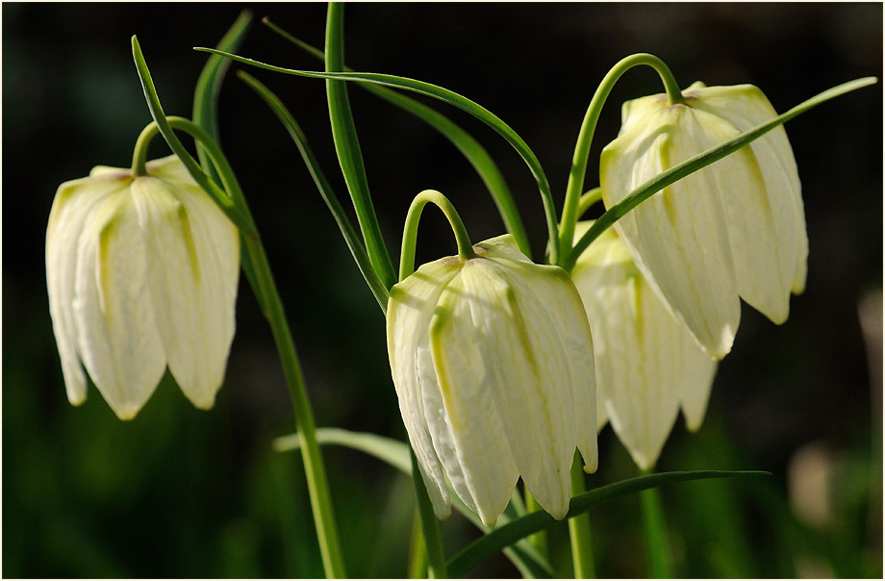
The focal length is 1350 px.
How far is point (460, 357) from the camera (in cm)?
23.5
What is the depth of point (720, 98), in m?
0.27
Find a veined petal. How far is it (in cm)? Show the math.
Position in the image: (522, 374)
Opposite edges: (478, 245), (563, 517)
Apparent span = √((563 - 478)² + (517 - 245)²) = 285 px
Physical span ≈ 5.0 cm
Depth = focal length × physical span / apparent span = 1350 × 5.0 / 285 = 23.7 cm
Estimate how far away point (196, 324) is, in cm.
28.2
